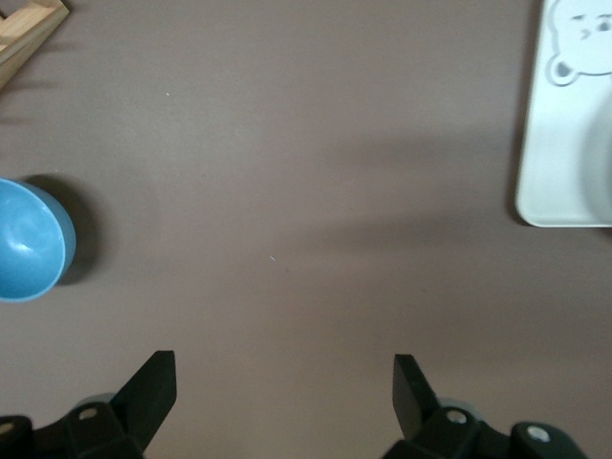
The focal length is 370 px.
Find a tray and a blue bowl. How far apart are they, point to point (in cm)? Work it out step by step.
Tray: at (564, 143), depth ≈ 41.4 cm
Blue bowl: at (29, 240), depth ≈ 42.7 cm
Gap across the image ≈ 62.3 cm
Depth gap = 42.7 - 41.4 = 1.3 cm
Straight-line distance = √(gap across the image² + depth gap²) = √(62.3² + 1.3²) = 62.3 cm
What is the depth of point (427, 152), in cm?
41.8
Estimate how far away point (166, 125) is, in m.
0.41
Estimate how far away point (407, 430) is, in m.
0.13
